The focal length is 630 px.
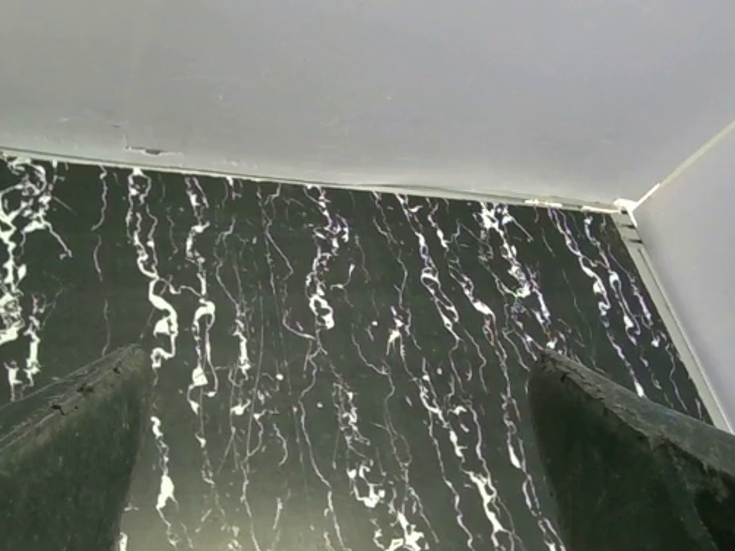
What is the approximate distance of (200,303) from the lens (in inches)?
25.13

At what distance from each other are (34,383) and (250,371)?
0.633ft

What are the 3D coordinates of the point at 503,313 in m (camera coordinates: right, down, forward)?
(0.171, 0.048, 0.806)

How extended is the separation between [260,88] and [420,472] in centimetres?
43.7

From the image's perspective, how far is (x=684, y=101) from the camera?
87.4 centimetres

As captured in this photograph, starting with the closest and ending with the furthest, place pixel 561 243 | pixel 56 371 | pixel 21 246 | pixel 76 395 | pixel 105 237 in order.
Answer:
pixel 76 395
pixel 56 371
pixel 21 246
pixel 105 237
pixel 561 243

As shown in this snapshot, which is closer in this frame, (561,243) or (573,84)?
(573,84)

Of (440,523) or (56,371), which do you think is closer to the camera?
(56,371)

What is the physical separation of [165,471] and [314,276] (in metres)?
0.271

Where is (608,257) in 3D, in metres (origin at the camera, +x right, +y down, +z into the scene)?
(0.362, -0.026, 0.961)

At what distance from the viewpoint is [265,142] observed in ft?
2.454

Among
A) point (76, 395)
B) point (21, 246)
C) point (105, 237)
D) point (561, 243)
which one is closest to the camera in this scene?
point (76, 395)

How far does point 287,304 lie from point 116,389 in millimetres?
554

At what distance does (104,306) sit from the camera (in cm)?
59.4

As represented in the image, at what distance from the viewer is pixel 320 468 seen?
59.5cm

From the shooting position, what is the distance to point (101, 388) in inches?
4.73

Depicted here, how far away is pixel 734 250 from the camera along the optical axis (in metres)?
0.924

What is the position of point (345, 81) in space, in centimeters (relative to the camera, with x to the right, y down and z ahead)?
(-2.5, -21.5, 70.2)

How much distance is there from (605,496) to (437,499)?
1.819 feet

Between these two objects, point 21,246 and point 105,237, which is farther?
point 105,237

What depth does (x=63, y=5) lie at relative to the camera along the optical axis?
55.4 centimetres

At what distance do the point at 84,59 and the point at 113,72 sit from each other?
0.097ft

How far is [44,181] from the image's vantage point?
25.23 inches
